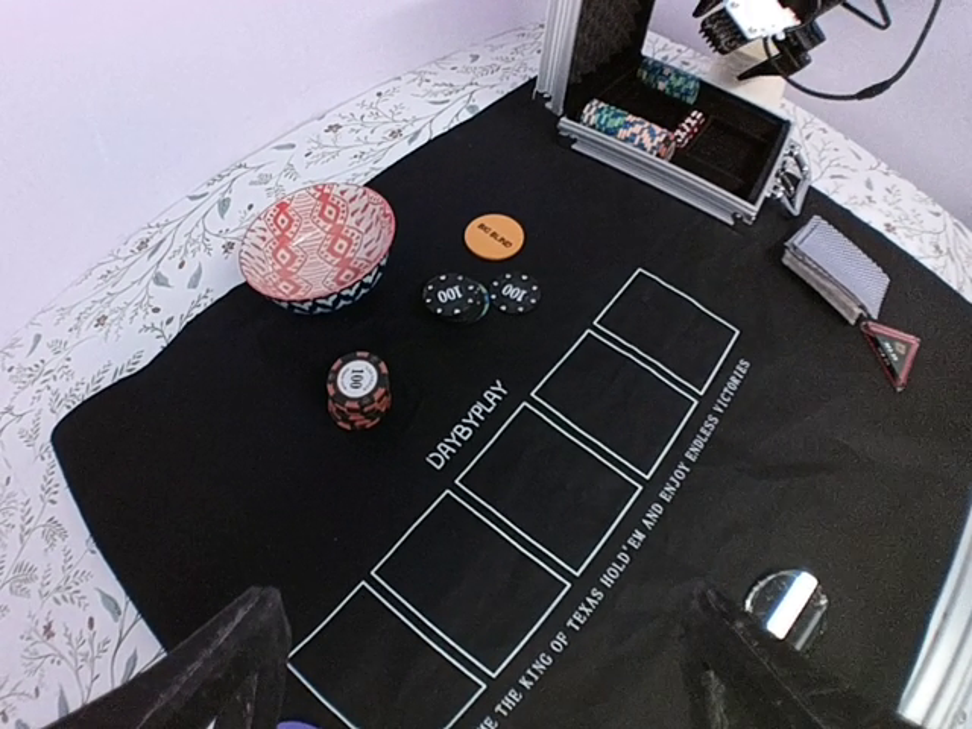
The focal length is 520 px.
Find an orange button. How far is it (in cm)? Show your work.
Location: (494, 234)
Edges: (463, 237), (524, 237)
Apparent span = 524 - 463 = 61 px
Real span ≈ 5.0 cm
Distance from the camera = focal length · real span / apparent span = 520 · 5.0 / 61 = 42.6 cm
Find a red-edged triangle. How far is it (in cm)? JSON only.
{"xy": [892, 354], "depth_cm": 35.0}
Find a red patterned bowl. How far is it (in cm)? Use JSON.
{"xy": [316, 243], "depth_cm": 39.9}
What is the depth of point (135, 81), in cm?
35.0
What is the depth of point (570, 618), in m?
0.270
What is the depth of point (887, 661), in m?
0.233
